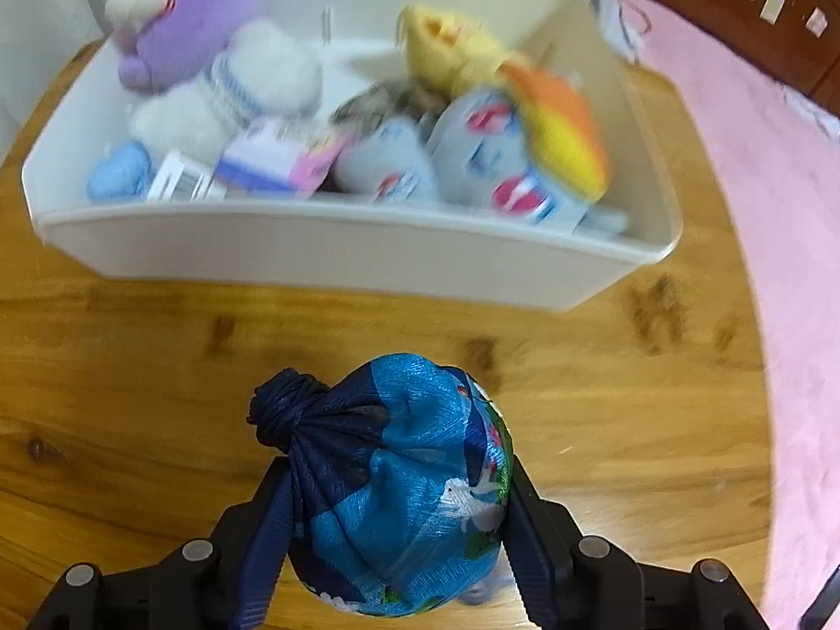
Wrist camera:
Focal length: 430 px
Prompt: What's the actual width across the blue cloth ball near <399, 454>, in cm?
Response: 6 cm

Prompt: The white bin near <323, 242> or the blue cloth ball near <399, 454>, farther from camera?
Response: the white bin

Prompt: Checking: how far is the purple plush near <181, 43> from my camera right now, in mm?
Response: 192 mm

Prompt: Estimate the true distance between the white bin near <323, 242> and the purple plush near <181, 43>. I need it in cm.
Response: 19 cm

